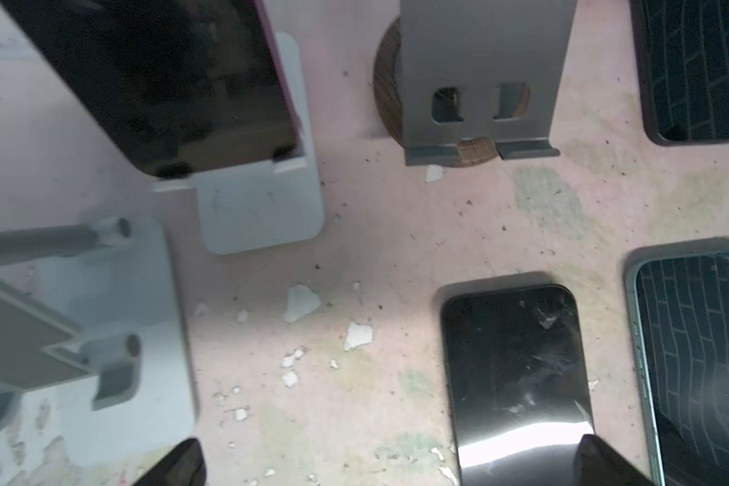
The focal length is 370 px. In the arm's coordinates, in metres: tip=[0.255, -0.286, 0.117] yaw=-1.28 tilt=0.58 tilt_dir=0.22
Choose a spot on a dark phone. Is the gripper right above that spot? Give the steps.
Dark phone: at (97, 15)
Spot straight below the gripper: (380, 352)
Gap right in the image: about -0.084 m
Gap up in the image: about 0.110 m
Image right, in the arm's axes = (cos(yaw), sin(yaw)) = (cos(-1.28), sin(-1.28)) = (0.287, -0.958)
Image up, in the arm's axes = (-sin(yaw), cos(yaw)) = (0.958, 0.287)
Move = gap right * image right + gap up * image up = -0.084 * (0.287, -0.958) + 0.110 * (0.958, 0.287) = (0.081, 0.112) m
New position = tip + move = (0.255, -0.286) + (0.081, 0.112) = (0.336, -0.174) m
Distance to move = sqrt(0.081^2 + 0.112^2) = 0.138 m
Lined up (within 0.02 m)? 0.138 >= 0.02, so no
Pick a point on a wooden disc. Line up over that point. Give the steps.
Wooden disc: at (387, 82)
Spot straight below the gripper: (380, 352)
Gap right in the image: about 0.003 m
Gap up in the image: about 0.136 m
Image right, in the arm's axes = (cos(yaw), sin(yaw)) = (cos(-1.28), sin(-1.28)) = (0.287, -0.958)
Image up, in the arm's axes = (-sin(yaw), cos(yaw)) = (0.958, 0.287)
Move = gap right * image right + gap up * image up = 0.003 * (0.287, -0.958) + 0.136 * (0.958, 0.287) = (0.131, 0.036) m
New position = tip + move = (0.255, -0.286) + (0.131, 0.036) = (0.386, -0.250) m
Distance to move = sqrt(0.131^2 + 0.036^2) = 0.136 m
Lined up already (within 0.02 m)? 0.136 >= 0.02, so no
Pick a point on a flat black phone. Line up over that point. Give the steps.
Flat black phone: at (514, 392)
Spot straight below the gripper: (380, 352)
Gap right in the image: about 0.069 m
Gap up in the image: about -0.018 m
Image right, in the arm's axes = (cos(yaw), sin(yaw)) = (cos(-1.28), sin(-1.28)) = (0.287, -0.958)
Image up, in the arm's axes = (-sin(yaw), cos(yaw)) = (0.958, 0.287)
Move = gap right * image right + gap up * image up = 0.069 * (0.287, -0.958) + (-0.018) * (0.958, 0.287) = (0.003, -0.071) m
New position = tip + move = (0.255, -0.286) + (0.003, -0.071) = (0.258, -0.357) m
Distance to move = sqrt(0.003^2 + (-0.071)^2) = 0.071 m
Lined up already (within 0.02 m)? 0.071 >= 0.02, so no
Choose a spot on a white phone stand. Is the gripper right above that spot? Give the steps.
White phone stand: at (264, 211)
Spot straight below the gripper: (380, 352)
Gap right in the image: about -0.062 m
Gap up in the image: about 0.070 m
Image right, in the arm's axes = (cos(yaw), sin(yaw)) = (cos(-1.28), sin(-1.28)) = (0.287, -0.958)
Image up, in the arm's axes = (-sin(yaw), cos(yaw)) = (0.958, 0.287)
Move = gap right * image right + gap up * image up = -0.062 * (0.287, -0.958) + 0.070 * (0.958, 0.287) = (0.049, 0.079) m
New position = tip + move = (0.255, -0.286) + (0.049, 0.079) = (0.304, -0.207) m
Distance to move = sqrt(0.049^2 + 0.079^2) = 0.093 m
Lined up (within 0.02 m)? 0.093 >= 0.02, so no
